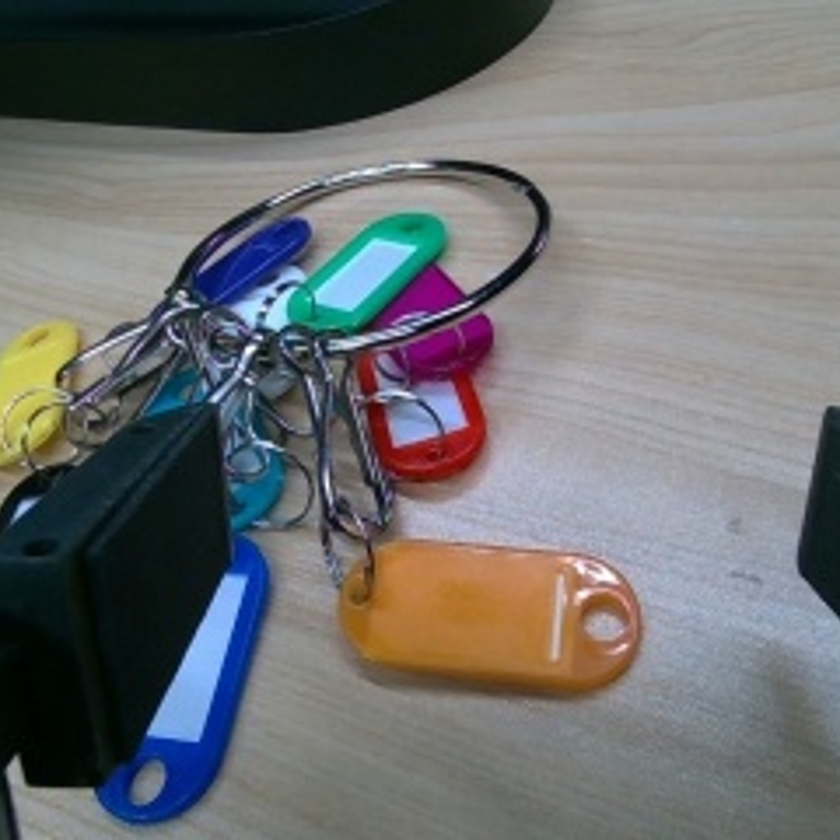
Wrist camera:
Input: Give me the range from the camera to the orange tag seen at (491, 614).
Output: 0.12 m.
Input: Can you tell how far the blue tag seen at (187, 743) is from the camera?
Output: 0.12 m.
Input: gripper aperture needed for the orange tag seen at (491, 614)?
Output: 0.02 m.
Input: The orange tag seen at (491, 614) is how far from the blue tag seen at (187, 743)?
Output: 0.05 m.
